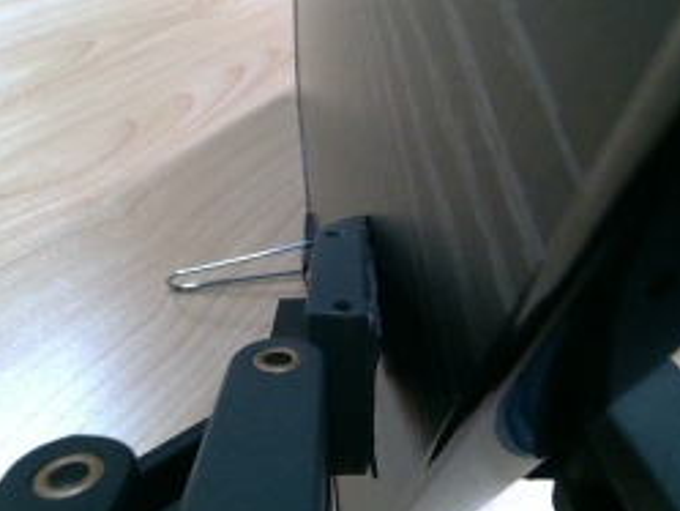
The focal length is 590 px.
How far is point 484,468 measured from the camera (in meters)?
0.077

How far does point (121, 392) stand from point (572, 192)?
0.244m

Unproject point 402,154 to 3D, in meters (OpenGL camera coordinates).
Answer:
(0.010, 0.015, -0.090)

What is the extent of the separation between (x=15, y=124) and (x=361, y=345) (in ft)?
0.962

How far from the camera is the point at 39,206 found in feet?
0.942

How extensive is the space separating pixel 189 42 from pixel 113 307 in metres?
0.199

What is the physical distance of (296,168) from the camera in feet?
1.180

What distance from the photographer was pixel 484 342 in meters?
0.060

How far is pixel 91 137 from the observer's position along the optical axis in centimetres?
31.9

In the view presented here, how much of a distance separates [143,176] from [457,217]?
0.914 ft

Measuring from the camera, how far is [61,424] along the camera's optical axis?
9.36 inches

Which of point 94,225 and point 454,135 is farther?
point 94,225

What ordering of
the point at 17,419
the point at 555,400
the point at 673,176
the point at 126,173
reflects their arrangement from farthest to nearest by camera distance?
the point at 126,173, the point at 17,419, the point at 555,400, the point at 673,176

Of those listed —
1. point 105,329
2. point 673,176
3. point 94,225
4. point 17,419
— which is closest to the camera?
point 673,176

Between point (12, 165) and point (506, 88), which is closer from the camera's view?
point (506, 88)

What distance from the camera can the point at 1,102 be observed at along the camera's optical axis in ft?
1.022

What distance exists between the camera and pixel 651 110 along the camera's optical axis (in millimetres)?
37

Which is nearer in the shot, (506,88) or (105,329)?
(506,88)

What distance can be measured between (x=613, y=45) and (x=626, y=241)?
14 millimetres

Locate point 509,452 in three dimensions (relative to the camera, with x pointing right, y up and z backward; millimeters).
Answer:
(21, -25, -73)

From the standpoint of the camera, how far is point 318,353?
76 mm

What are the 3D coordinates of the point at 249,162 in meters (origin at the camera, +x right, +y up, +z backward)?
(-0.053, 0.054, -0.349)

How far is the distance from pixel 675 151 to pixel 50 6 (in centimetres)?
40.6
